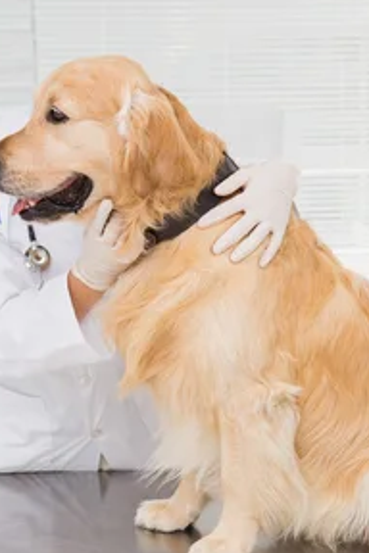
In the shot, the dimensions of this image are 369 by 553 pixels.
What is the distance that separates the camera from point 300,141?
4.37m

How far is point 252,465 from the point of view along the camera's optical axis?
154 cm

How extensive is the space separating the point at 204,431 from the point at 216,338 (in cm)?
13

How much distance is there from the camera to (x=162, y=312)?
153 cm

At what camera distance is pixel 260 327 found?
5.06ft

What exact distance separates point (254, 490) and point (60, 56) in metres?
2.89

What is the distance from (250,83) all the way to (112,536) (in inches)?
110

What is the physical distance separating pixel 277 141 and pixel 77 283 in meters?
2.71

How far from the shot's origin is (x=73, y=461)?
7.02 ft

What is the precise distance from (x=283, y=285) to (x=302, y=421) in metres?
0.16

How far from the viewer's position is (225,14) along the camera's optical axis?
13.9ft

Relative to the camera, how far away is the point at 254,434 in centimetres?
153

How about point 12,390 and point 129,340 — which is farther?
point 12,390

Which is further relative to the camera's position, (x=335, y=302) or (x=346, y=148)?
(x=346, y=148)

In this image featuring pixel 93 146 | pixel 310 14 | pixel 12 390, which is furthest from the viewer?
pixel 310 14

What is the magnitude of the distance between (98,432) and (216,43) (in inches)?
93.9

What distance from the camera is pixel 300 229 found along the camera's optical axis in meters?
1.64

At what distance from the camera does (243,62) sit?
4279mm

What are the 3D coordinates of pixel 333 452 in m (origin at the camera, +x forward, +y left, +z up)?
(1.56, -0.18, -0.21)

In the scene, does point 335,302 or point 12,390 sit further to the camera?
point 12,390

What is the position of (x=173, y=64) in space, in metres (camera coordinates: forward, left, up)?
(4.25, 0.03, 0.67)

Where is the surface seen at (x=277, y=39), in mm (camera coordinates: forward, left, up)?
(4286, -298, 755)

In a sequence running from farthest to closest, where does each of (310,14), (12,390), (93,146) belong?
(310,14) → (12,390) → (93,146)
